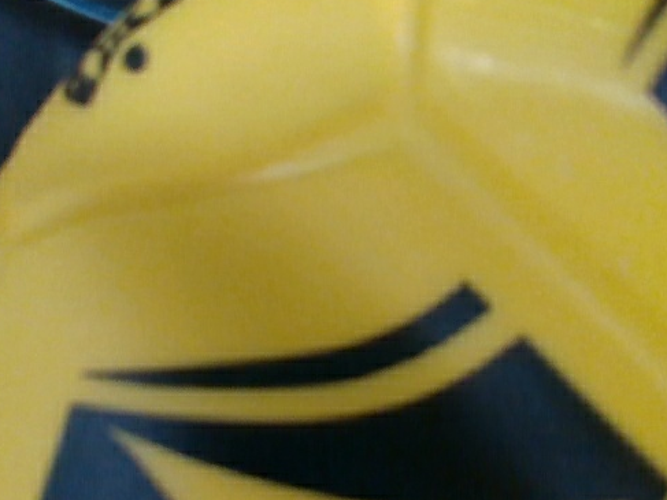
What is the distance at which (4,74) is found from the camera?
0.286 metres

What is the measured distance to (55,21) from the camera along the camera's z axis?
11.23 inches

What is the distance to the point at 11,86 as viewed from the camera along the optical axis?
0.285 meters

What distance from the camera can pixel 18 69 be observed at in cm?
28.6

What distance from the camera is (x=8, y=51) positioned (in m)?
0.286

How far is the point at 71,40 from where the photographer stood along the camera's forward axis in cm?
28.5
